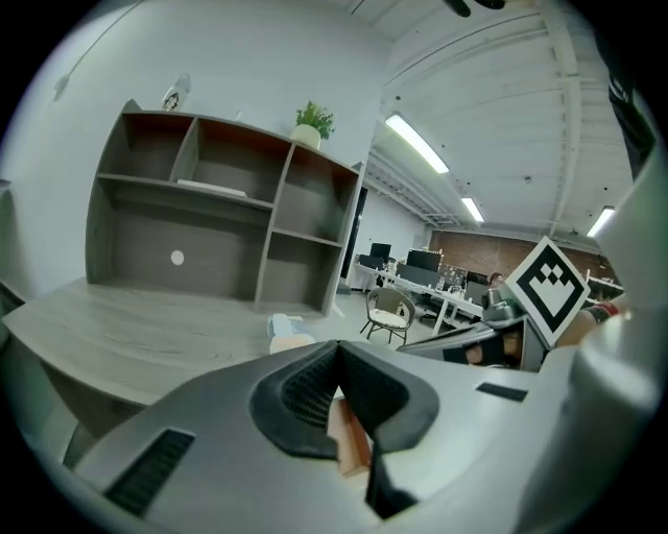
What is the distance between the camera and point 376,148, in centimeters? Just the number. 235.0
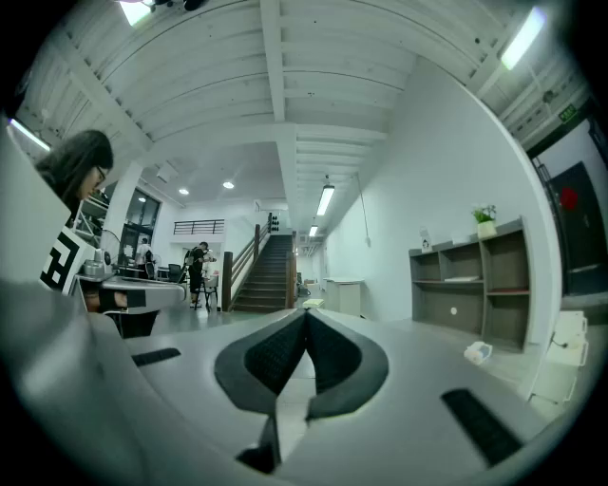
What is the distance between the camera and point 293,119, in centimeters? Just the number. 131.6
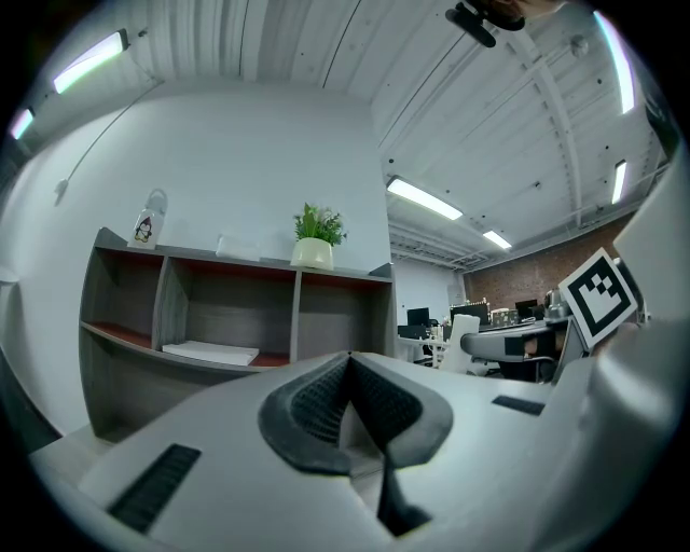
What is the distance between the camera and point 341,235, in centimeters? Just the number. 41.3
